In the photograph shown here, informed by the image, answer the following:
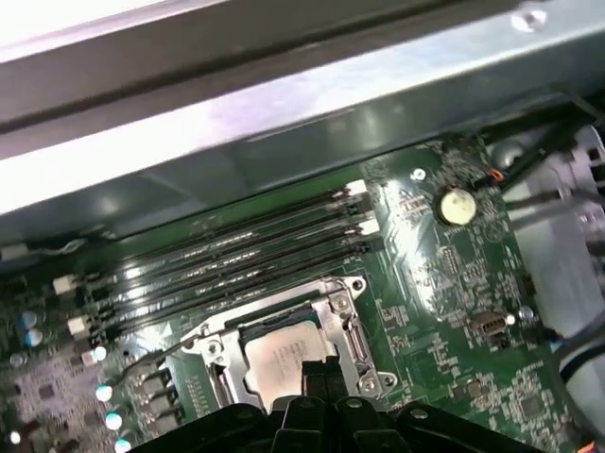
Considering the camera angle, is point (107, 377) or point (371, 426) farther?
point (107, 377)

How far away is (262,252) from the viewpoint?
0.198 metres

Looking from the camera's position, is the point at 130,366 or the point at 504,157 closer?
the point at 130,366

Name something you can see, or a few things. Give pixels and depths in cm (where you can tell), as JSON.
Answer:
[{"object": "thin wire lever", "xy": [156, 354]}, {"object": "cpu cover", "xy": [337, 321], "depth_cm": 19.6}]

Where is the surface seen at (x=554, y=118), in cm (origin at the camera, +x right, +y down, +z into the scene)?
(15.7, -6.9, 22.9)

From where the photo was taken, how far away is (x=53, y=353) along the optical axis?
189 mm

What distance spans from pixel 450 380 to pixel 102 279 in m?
0.194

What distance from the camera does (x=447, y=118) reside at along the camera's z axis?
170 millimetres

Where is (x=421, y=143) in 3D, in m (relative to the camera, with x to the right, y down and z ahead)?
(0.065, -0.047, 0.202)

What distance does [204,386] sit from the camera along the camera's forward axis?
7.70 inches

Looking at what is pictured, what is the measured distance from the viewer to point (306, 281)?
0.656 feet

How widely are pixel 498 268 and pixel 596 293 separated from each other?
0.077 meters

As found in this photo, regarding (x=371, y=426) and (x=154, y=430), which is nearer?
(x=371, y=426)

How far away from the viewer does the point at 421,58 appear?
0.175 feet

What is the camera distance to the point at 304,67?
0.052 meters

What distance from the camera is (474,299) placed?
21.0 centimetres

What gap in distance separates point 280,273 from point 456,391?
119 mm

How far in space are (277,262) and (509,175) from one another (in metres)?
0.148
